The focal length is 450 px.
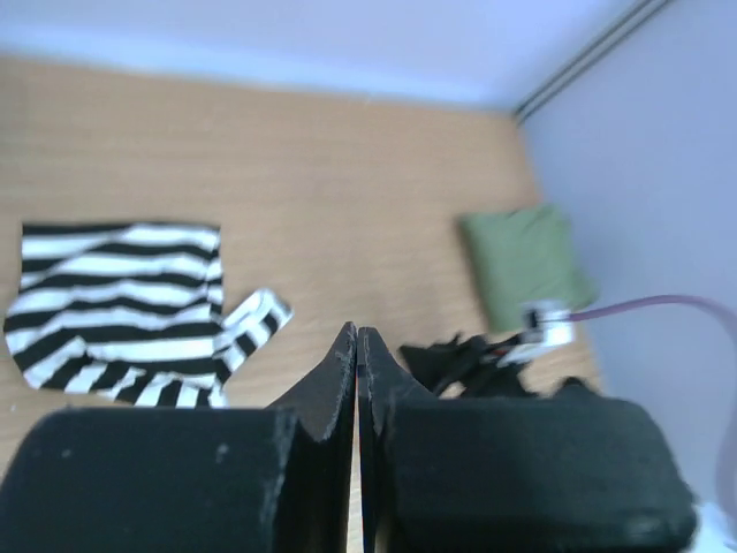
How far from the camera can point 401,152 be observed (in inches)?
29.08

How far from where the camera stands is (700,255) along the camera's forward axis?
0.685m

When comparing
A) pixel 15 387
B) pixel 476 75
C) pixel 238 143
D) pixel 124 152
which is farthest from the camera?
pixel 476 75

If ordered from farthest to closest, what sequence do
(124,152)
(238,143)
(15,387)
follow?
(238,143), (124,152), (15,387)

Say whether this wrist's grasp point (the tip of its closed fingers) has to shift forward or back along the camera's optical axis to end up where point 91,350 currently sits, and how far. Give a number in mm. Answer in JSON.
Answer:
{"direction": "forward", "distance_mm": 277}

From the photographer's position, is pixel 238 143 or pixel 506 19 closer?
pixel 238 143

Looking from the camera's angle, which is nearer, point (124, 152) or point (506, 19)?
point (124, 152)

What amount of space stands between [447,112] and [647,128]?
33.2 cm

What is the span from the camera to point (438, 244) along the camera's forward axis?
71.5 centimetres

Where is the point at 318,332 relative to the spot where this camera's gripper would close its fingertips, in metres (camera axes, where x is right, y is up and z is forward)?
(-0.062, -0.050, 0.433)

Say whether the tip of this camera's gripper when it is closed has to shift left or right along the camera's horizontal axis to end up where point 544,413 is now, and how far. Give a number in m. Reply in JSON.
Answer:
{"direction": "right", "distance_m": 0.017}

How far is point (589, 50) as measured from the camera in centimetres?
79.5

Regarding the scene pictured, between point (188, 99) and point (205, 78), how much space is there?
0.045 meters

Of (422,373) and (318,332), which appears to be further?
(318,332)

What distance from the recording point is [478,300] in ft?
2.351

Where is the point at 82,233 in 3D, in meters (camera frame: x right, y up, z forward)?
(-0.316, 0.050, 0.493)

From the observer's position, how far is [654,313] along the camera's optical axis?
29.62 inches

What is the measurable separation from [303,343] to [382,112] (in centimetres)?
41.4

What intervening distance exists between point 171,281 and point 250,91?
31.8cm

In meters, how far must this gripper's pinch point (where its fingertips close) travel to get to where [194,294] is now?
0.400

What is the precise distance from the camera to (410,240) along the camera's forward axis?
2.274ft

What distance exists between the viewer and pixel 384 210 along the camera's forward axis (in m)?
0.688

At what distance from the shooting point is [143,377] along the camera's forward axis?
0.462 meters

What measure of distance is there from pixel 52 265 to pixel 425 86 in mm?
638

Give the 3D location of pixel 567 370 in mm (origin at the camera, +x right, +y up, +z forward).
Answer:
(333, -154, 759)

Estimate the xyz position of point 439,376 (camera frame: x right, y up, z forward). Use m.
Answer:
(0.073, -0.101, 0.472)

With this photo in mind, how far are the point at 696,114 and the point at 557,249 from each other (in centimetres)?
27.9
